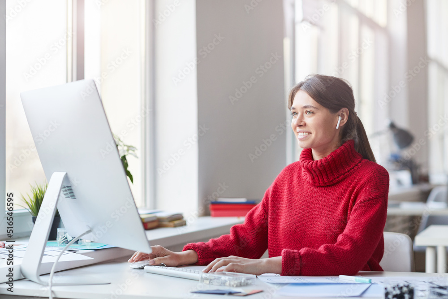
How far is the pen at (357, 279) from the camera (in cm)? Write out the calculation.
Opposite edges: (338, 275), (371, 281)
Physical size across the view: about 9.6 cm
Size in the image = sqrt((371 - 338)^2 + (281 - 275)^2) = 34 px
Focal length: about 1030 px
Depth = focal length * physical size / size in the image = 1030 * 9.6 / 34 = 290.8 cm
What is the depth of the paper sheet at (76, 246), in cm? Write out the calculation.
Opposite edges: (46, 244), (115, 246)
Physical size across the view: about 22.9 cm
Size in the image = sqrt((115 - 46)^2 + (246 - 244)^2) = 69 px
Depth = focal length * physical size / size in the image = 1030 * 22.9 / 69 = 341.8 cm
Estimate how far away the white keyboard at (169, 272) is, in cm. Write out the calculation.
Opposite edges: (144, 266), (200, 275)
Physical size across the view: about 16.8 cm
Size in the image = sqrt((200 - 144)^2 + (275 - 266)^2) = 57 px
Depth = focal length * physical size / size in the image = 1030 * 16.8 / 57 = 303.6 cm
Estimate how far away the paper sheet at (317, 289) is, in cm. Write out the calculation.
Opposite edges: (277, 290), (366, 289)
Physical size across the view: about 24.9 cm
Size in the image = sqrt((366 - 277)^2 + (290 - 289)^2) = 89 px
Depth = focal length * physical size / size in the image = 1030 * 24.9 / 89 = 288.2 cm
